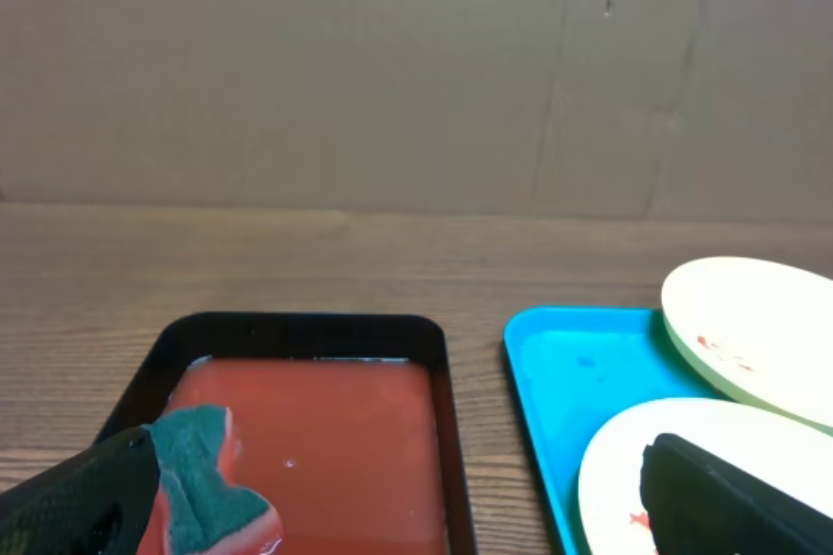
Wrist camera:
The side of the gripper that the turquoise rectangular plastic tray at 596,363 is on is the right.
Along where the gripper points, the separation between its tips and the turquoise rectangular plastic tray at 596,363 is 23.6 cm.
